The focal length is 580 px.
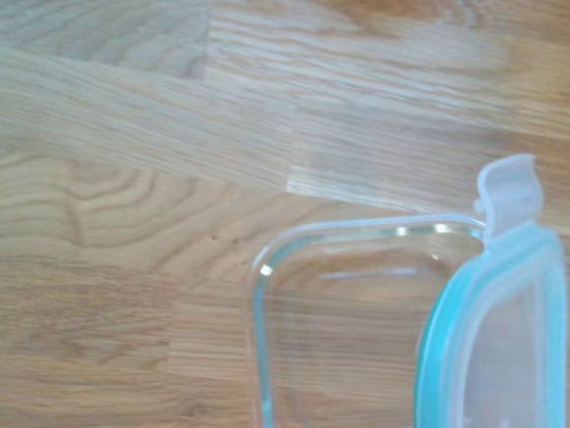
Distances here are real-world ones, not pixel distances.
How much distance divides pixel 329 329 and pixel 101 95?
0.171m

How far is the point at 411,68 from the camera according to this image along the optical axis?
0.320m

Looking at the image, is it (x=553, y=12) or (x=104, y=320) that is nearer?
(x=104, y=320)

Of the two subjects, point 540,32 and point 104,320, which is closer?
point 104,320

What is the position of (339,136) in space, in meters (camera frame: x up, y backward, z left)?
(0.042, -0.316, -0.029)

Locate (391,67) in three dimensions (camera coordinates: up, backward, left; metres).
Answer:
(0.079, -0.319, -0.057)

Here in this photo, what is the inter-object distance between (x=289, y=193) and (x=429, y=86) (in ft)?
0.315

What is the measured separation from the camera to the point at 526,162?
323 millimetres

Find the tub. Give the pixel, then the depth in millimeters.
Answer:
(345,323), 312 millimeters

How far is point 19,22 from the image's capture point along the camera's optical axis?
0.306m

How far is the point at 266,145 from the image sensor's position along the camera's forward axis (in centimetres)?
31.3

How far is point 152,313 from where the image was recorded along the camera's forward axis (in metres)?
0.305

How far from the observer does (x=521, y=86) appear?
1.066ft

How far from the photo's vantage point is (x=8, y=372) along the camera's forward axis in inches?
11.74

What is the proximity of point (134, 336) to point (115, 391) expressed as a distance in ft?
0.096

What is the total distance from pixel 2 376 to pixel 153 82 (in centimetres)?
16.8

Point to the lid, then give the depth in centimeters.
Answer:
(496, 332), 31.5 centimeters

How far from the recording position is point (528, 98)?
32.5 centimetres
